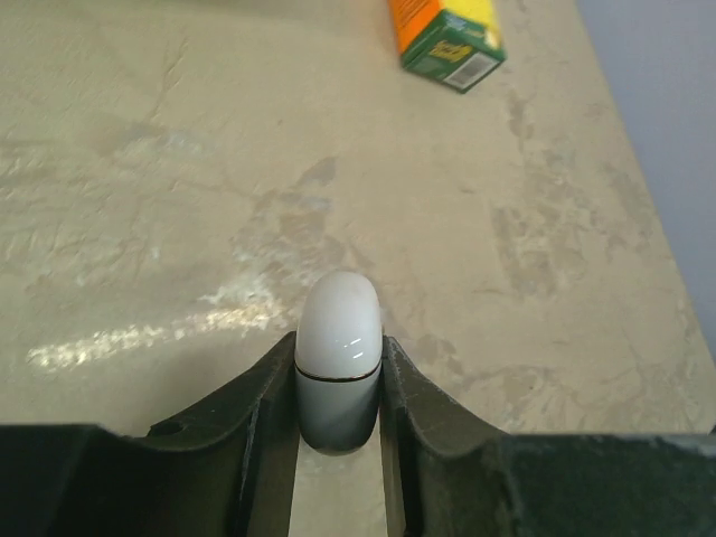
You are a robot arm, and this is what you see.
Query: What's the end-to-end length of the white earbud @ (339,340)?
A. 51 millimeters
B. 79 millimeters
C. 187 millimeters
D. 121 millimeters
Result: A.
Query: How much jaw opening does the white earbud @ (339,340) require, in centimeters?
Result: 2.2 centimeters
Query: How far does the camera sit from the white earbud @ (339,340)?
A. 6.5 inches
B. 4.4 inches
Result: B.
